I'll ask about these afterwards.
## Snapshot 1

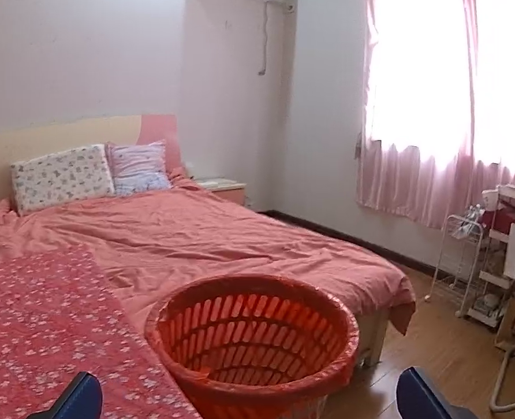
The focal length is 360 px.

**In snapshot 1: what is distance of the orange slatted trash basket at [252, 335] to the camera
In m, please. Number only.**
0.56

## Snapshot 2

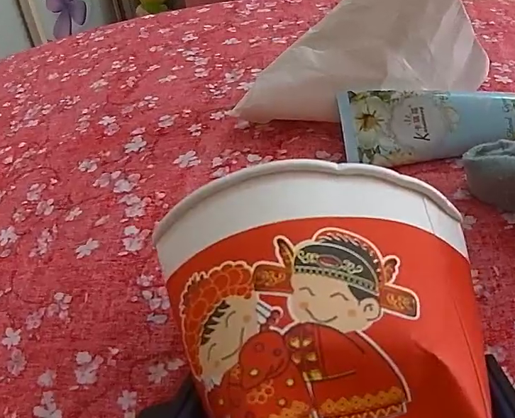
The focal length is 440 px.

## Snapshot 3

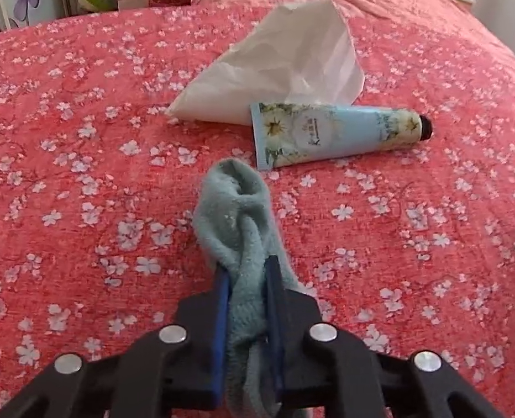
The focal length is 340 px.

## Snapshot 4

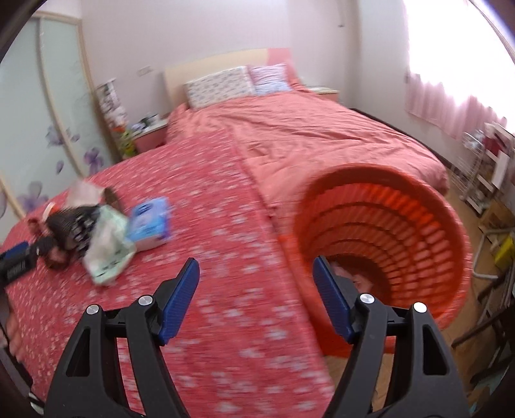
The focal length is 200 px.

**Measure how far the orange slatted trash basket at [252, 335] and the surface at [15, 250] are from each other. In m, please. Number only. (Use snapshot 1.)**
1.26

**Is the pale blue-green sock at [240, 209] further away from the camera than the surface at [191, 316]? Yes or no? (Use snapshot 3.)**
Yes.

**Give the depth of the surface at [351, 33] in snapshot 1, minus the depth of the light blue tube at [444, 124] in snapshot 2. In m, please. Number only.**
2.49

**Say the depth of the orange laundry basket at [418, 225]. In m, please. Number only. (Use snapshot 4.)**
0.25

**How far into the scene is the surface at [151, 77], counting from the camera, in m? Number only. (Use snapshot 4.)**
1.56

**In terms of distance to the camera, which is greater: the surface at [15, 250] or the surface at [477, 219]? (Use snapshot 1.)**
surface at [477, 219]

